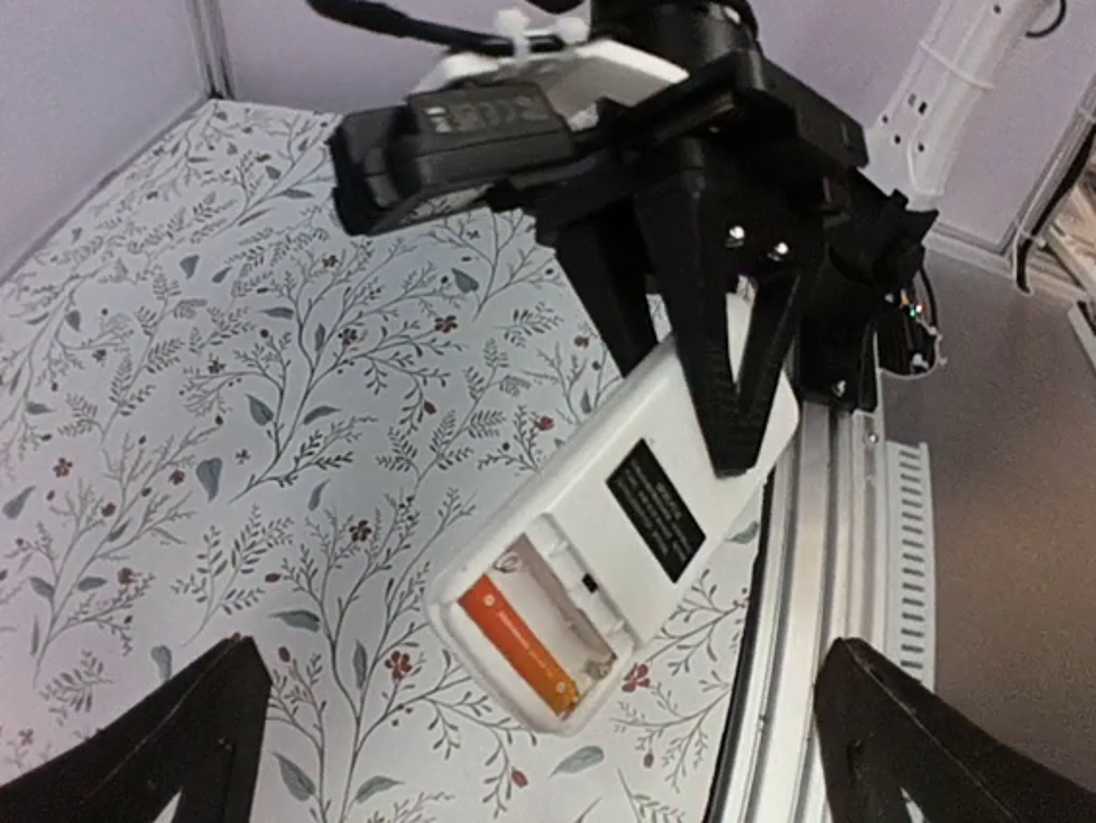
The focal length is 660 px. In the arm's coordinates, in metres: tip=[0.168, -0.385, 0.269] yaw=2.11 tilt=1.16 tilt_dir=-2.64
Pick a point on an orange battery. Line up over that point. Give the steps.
Orange battery: pixel (487, 605)
Spot straight below the gripper: (498, 792)
Offset right in the picture ~ -0.008 m
Offset up in the picture ~ 0.025 m
Picture right, in the arm's axes = (cos(yaw), sin(yaw)) = (cos(2.11), sin(2.11)) = (-0.513, 0.858)
Picture up, in the arm's axes = (-sin(yaw), cos(yaw)) = (-0.858, -0.513)
Move = offset right * picture right + offset up * picture up = -0.008 * (-0.513, 0.858) + 0.025 * (-0.858, -0.513) = (-0.017, -0.020) m
Goal = tip + move = (0.168, -0.385) + (-0.017, -0.020) = (0.151, -0.405) m
Length of the move = sqrt((-0.017)**2 + (-0.020)**2) = 0.026 m
Lined up before the move (within 0.02 m)? 0.026 >= 0.02, so no
